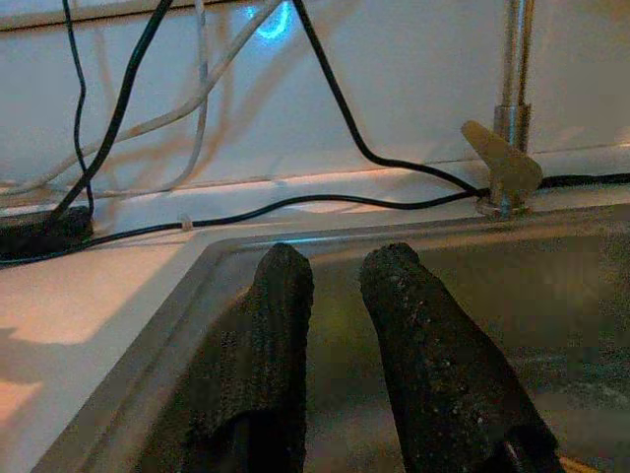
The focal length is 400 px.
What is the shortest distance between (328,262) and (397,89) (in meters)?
0.169

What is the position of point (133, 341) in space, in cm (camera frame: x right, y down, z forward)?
(-10.1, 6.1, 21.9)

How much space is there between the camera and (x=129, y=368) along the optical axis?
19.8cm

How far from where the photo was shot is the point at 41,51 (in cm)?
34.3

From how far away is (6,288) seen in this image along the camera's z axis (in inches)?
12.18

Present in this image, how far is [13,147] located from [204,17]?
0.228 metres

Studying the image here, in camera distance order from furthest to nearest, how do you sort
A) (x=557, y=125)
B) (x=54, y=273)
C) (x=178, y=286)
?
(x=557, y=125) → (x=54, y=273) → (x=178, y=286)

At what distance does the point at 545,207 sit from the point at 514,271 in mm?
77

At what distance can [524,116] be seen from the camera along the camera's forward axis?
31.6cm

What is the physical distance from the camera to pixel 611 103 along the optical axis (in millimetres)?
358

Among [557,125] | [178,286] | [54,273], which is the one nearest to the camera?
[178,286]

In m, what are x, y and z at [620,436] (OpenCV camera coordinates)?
(0.243, 0.163, 0.314)

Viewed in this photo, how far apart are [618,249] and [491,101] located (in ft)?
0.509

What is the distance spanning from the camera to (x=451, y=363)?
0.062 meters

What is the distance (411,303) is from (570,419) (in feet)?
1.148

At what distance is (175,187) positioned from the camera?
399 mm

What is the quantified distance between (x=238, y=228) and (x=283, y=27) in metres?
0.182

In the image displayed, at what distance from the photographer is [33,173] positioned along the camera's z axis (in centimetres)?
38.4

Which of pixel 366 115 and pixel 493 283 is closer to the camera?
pixel 493 283

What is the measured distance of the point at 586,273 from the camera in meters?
0.306

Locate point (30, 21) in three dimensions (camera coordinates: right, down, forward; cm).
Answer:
(-24.1, -17.8, 33.3)

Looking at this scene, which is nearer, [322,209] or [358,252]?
[358,252]

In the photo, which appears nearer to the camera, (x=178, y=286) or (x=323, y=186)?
(x=178, y=286)
